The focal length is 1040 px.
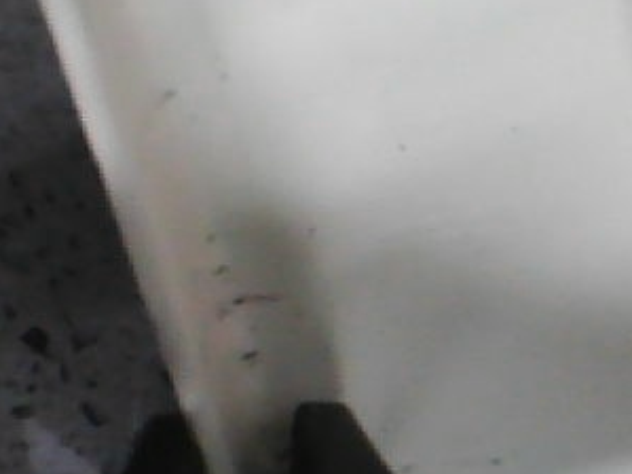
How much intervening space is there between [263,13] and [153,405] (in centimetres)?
4.9

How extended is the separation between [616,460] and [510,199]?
37mm

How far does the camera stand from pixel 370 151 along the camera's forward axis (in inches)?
4.73

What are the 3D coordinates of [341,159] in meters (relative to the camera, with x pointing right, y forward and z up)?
(0.003, 0.120, 0.009)

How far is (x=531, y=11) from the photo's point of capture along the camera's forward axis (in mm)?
119

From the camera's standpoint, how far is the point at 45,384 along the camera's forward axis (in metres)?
0.13

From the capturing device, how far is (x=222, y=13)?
0.373 ft

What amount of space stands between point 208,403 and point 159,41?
0.04 metres

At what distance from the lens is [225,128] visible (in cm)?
11.7

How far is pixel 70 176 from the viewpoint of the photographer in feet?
0.39

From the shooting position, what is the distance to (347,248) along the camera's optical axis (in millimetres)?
123

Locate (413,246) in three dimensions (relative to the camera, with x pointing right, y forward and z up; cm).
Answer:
(1.1, 12.4, -0.1)

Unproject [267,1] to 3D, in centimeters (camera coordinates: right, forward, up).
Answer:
(-0.5, 11.4, 2.6)

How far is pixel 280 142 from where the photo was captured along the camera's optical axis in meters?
0.12

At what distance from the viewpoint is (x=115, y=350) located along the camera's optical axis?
0.412 feet
